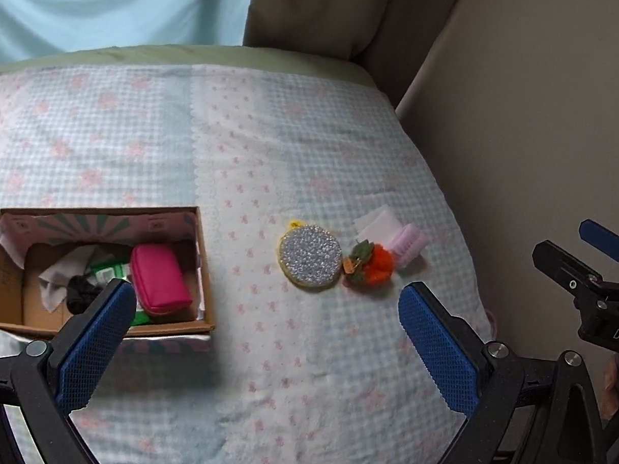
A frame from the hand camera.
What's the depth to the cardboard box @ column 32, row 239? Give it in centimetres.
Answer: Looking through the camera, the cardboard box @ column 32, row 239 is about 39cm away.
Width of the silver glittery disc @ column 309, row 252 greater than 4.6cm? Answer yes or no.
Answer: yes
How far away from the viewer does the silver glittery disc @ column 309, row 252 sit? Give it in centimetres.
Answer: From the viewpoint of this photo, the silver glittery disc @ column 309, row 252 is 50cm away.
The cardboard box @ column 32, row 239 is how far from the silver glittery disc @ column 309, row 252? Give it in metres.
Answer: Measured point to point, the silver glittery disc @ column 309, row 252 and the cardboard box @ column 32, row 239 are 0.45m apart.
